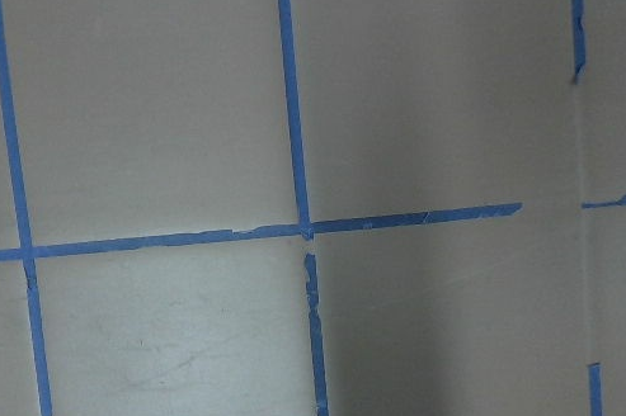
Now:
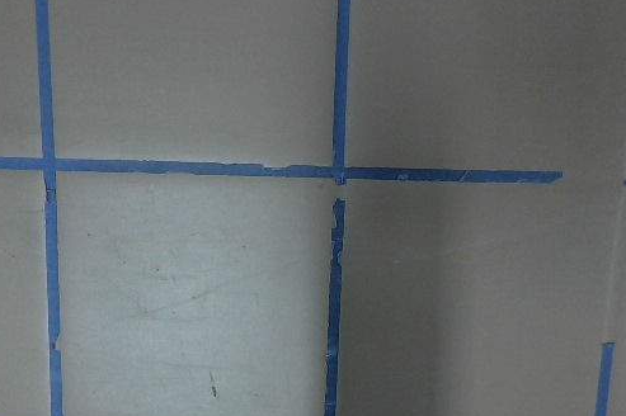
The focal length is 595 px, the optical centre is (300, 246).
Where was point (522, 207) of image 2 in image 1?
[487, 241]
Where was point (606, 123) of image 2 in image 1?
[555, 152]
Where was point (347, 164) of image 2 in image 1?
[312, 219]
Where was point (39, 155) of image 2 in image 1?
[18, 245]
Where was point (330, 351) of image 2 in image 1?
[320, 403]
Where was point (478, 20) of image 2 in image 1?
[418, 71]
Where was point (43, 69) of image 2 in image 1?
[14, 164]
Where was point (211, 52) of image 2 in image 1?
[170, 130]
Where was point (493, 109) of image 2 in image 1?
[445, 152]
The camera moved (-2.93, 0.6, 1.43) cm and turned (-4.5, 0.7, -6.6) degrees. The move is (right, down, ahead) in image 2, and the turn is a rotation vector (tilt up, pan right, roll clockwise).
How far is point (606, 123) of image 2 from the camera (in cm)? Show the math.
Same point in image 1: (555, 152)
Lens distortion: small
With the camera's turn undone = (555, 152) rotated by (4.5, -0.7, 6.6) degrees = (562, 134)
Parallax in x = 562 - 606 = -44 px
Pixels from centre = 562 - 300 = 262 px
Depth = (focal length × move right - pixels from centre × move ahead) / parallax = (595 × (-2.93) - 262 × 1.43) / (-44) = (-1743.35 - 374.66) / (-44) = -2118.01 / (-44) = 48.1 cm
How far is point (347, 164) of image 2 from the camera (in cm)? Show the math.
Same point in image 1: (312, 219)
Lens distortion: small
With the camera's turn undone = (312, 219) rotated by (4.5, -0.7, 6.6) degrees = (311, 173)
Parallax in x = 311 - 347 = -36 px
Pixels from centre = 311 - 300 = 11 px
Depth = (focal length × move right - pixels from centre × move ahead) / parallax = (595 × (-2.93) - 11 × 1.43) / (-36) = (-1743.35 - 15.73) / (-36) = -1759.08 / (-36) = 48.9 cm
